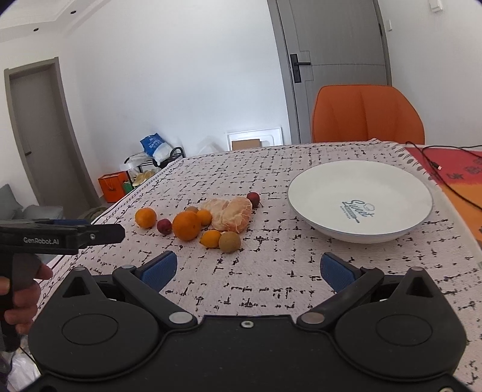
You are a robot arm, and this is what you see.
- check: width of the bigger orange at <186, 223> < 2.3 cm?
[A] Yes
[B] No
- [B]
